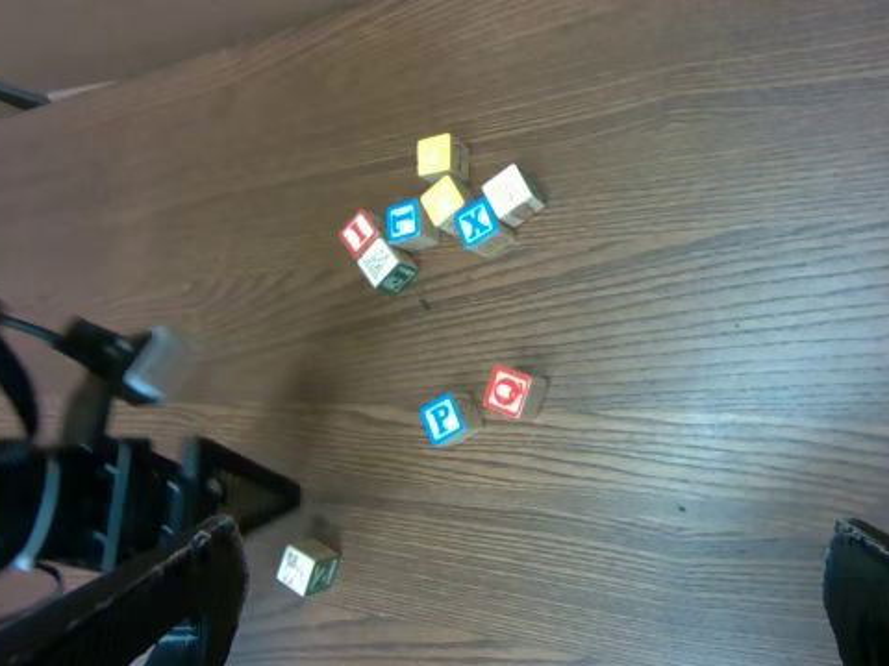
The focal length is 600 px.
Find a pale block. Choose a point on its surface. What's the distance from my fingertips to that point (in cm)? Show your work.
Where the fingertips would meet: pixel (530, 550), depth ≈ 9.5 cm
Pale block: pixel (445, 160), depth ≈ 45.6 cm
Forward = object depth - fingertip depth = 45.6 - 9.5 = 36.1 cm
Right of the fingertips ≈ -6.6 cm
Down from the fingertips ≈ -16.4 cm
Total distance = sqrt(forward^2 + right^2 + down^2) = sqrt(36.1^2 + (-6.6)^2 + (-16.4)^2) = 40.2 cm
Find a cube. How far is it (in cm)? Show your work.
Position in the image: (308, 567)
Opposite edges: (284, 556), (332, 580)
Apparent span = sqrt((332 - 284)^2 + (580 - 556)^2) = 54 px
Physical span ≈ 4.2 cm
Depth = focal length * physical span / apparent span = 600 * 4.2 / 54 = 46.7 cm
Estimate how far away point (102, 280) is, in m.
0.67
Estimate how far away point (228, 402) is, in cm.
56.0
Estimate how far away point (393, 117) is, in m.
0.52
